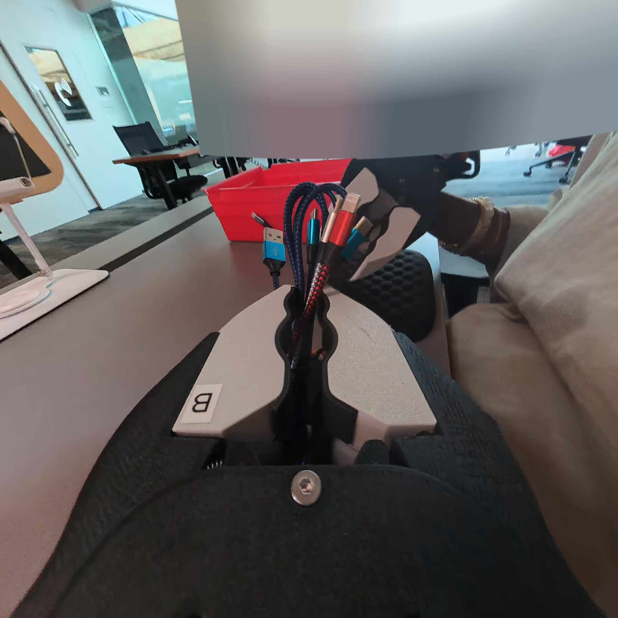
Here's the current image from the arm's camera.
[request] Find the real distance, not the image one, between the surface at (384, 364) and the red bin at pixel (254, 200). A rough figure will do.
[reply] 0.43 meters.
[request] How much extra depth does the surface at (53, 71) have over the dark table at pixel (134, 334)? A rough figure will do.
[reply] 3.28 meters.
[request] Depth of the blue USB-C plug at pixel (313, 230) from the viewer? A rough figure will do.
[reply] 0.13 meters.
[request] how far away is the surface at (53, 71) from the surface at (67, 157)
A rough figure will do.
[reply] 1.08 meters.
